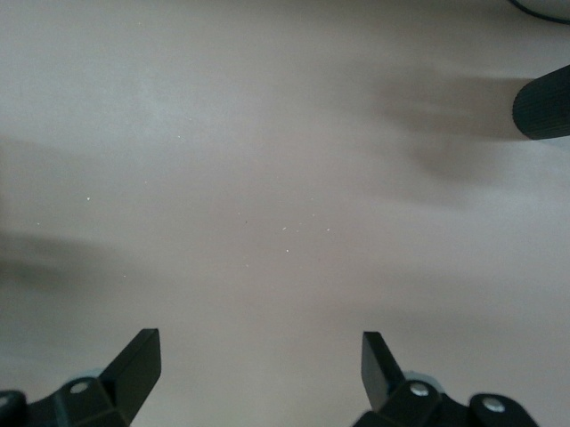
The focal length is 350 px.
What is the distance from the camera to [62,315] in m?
0.614

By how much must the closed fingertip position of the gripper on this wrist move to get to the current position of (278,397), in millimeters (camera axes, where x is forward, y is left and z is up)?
(452, 5, -268)

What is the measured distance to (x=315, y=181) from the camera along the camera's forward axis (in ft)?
1.873

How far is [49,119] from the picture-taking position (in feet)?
1.888

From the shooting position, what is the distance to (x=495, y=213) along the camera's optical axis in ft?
1.856

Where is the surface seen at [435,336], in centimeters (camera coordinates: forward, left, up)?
(59.2, -25.5, -21.1)

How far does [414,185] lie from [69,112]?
58.9cm

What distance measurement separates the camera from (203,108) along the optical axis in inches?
22.22

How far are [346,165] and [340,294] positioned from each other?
0.719 feet

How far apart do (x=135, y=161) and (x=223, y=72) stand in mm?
209

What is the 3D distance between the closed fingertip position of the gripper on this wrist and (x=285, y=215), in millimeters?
419

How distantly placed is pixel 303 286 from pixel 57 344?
461mm

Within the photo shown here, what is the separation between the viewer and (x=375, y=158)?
0.563 meters

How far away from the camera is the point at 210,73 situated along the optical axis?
0.558 m

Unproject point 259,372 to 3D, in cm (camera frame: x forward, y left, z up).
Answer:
(61.2, 4.9, -28.1)

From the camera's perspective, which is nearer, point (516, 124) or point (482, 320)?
point (516, 124)

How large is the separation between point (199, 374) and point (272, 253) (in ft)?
0.847

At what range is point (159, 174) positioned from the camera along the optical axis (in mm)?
579

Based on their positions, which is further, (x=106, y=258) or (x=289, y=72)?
(x=106, y=258)

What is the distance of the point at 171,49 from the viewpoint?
21.88 inches

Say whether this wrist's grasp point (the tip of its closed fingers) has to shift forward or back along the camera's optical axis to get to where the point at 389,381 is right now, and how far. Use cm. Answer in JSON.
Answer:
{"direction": "back", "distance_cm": 5.0}

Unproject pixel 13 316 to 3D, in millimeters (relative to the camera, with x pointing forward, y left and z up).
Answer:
(617, 494, -183)

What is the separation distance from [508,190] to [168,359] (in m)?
0.653

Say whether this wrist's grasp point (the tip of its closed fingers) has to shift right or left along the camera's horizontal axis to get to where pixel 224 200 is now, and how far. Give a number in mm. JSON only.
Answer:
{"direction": "left", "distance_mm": 94}
